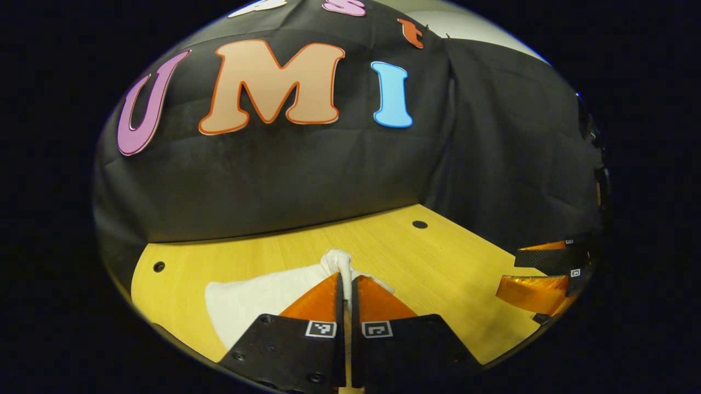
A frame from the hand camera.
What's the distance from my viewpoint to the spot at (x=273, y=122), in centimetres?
32.8 cm

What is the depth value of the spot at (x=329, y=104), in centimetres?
36.7 cm

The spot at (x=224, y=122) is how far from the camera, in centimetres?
27.0 cm

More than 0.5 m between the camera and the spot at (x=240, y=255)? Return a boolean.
False

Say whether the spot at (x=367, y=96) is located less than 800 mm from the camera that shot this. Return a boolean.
True

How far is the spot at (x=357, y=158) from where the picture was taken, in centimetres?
47.0 cm

